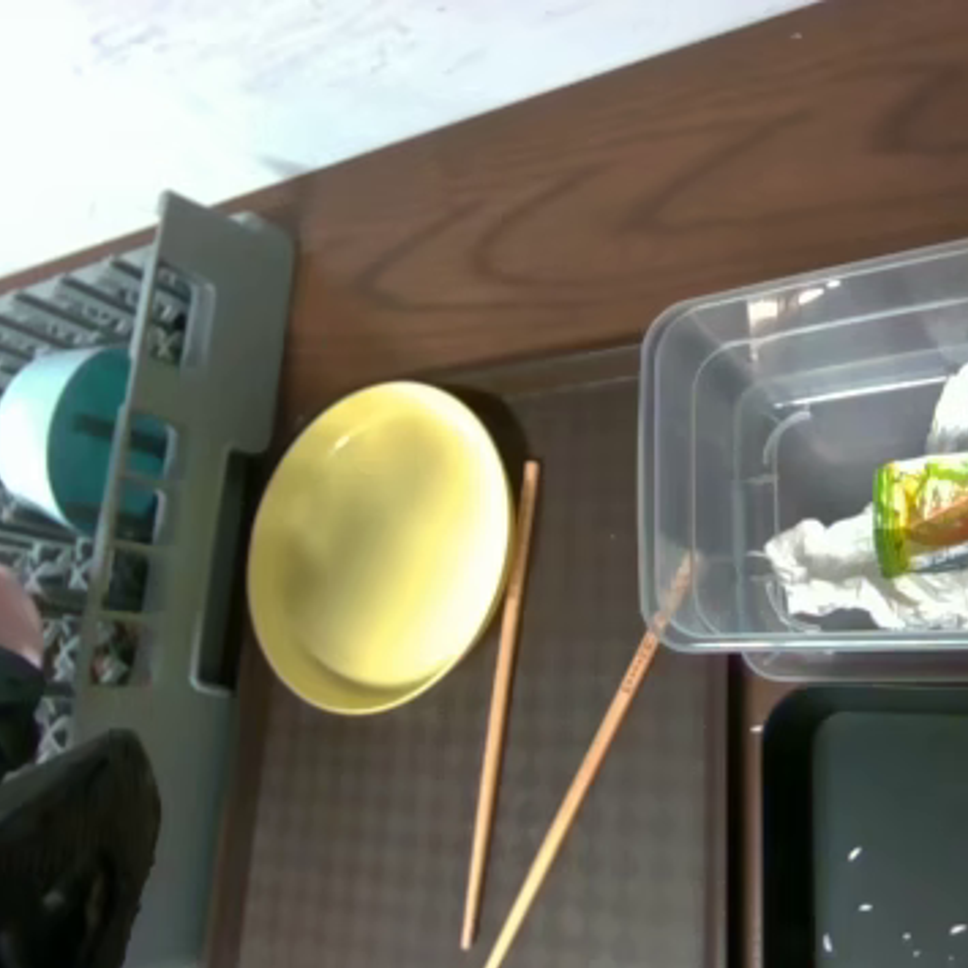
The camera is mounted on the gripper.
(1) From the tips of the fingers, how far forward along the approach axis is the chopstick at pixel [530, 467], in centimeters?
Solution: roughly 36 cm
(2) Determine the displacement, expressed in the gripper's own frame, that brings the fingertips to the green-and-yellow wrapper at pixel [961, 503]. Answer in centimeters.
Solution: right by 14 cm, down by 7 cm, forward by 23 cm
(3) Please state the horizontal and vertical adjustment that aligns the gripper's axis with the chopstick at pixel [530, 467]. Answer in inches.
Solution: left by 1 in, down by 4 in
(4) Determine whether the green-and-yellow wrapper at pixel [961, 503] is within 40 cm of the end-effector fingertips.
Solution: yes
